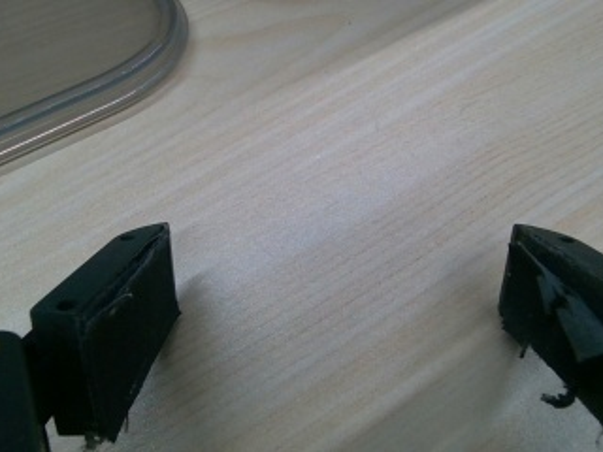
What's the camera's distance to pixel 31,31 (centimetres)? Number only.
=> 15.0
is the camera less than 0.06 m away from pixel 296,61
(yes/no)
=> no
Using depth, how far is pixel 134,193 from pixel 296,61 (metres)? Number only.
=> 0.071
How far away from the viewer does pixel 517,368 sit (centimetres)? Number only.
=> 9.1
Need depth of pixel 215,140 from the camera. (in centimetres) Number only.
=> 12.5
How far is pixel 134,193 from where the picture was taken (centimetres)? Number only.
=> 11.7
